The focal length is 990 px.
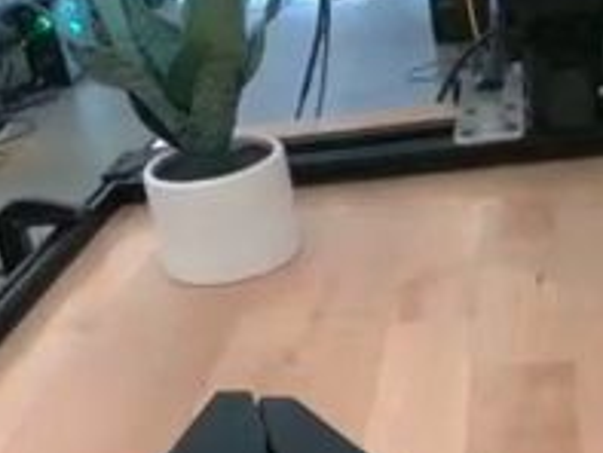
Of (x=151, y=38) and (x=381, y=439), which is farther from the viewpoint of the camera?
(x=151, y=38)

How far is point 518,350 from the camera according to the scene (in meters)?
0.524

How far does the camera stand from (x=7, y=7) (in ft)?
17.131

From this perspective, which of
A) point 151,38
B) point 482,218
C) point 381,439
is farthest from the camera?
point 482,218

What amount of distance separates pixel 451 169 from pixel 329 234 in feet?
0.417

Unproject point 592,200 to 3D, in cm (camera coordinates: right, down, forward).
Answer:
(18.9, -1.6, 68.3)

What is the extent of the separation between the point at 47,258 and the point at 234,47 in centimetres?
22.4

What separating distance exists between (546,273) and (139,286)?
0.879 ft

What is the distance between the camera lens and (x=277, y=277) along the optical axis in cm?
65.4

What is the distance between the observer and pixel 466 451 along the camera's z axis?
45.3 cm

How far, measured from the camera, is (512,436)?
45.8 cm

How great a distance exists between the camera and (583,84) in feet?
2.461

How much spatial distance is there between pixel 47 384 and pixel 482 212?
314 mm

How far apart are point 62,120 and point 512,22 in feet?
14.031

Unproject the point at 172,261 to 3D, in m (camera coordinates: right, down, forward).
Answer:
(-0.089, 0.024, 0.669)

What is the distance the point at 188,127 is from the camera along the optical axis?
2.108 ft

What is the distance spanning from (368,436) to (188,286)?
0.754ft

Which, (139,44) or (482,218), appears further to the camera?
(482,218)

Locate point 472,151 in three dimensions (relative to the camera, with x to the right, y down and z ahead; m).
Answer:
(0.126, -0.056, 0.772)

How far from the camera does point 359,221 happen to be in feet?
2.358

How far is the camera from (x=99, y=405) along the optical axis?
54.0 centimetres

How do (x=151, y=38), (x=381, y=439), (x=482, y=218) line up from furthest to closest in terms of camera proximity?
(x=482, y=218)
(x=151, y=38)
(x=381, y=439)
